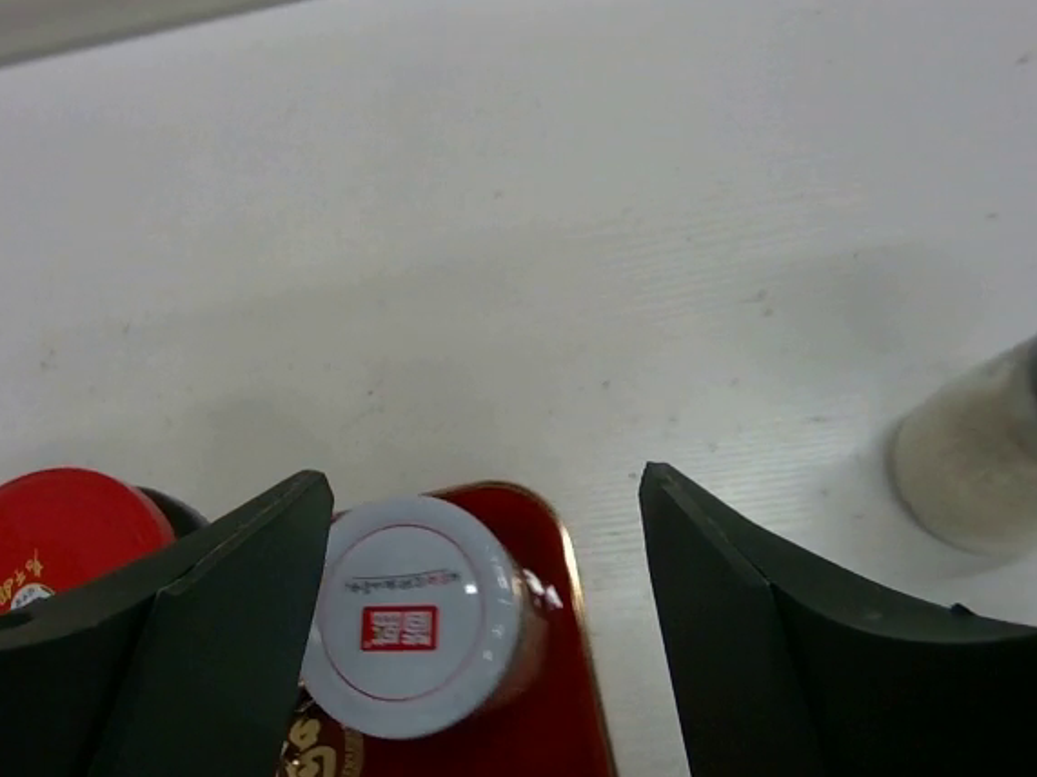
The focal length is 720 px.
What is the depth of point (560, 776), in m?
0.25
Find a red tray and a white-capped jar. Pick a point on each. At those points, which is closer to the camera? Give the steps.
Red tray: at (531, 757), depth ≈ 25.4 cm
White-capped jar: at (425, 639), depth ≈ 18.0 cm
Depths: 18.0 < 25.4
Closer: white-capped jar
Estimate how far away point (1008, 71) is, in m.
0.33
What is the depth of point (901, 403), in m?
0.28
